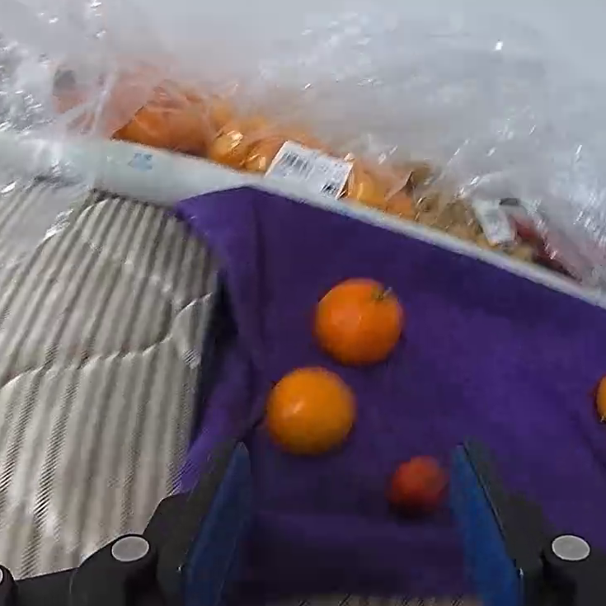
Operator: If I pad the canvas so the purple towel at (x=497, y=358) ends up centred, which side needs no padding, right or left?
Robot: left
Operator: Would the small red fruit at (x=420, y=480) be cut away before the middle if you cropped the photo bit by bit from its right side?
Robot: yes
